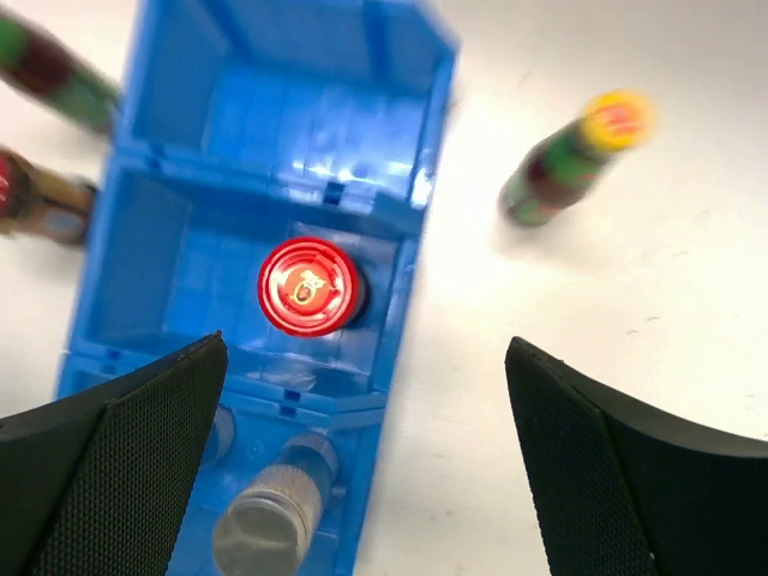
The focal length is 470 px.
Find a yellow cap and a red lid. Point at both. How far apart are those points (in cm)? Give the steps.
Yellow cap: pixel (617, 121), depth ≈ 25.2 cm
Red lid: pixel (309, 287), depth ≈ 30.6 cm
Offset across the image ≈ 19.6 cm
Depth offset = 30.6 - 25.2 = 5.4 cm
Distance = √(offset across the image² + depth offset²) = √(19.6² + 5.4²) = 20.3 cm
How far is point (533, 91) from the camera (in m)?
0.443
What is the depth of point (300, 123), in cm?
45.3
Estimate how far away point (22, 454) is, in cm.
6.7
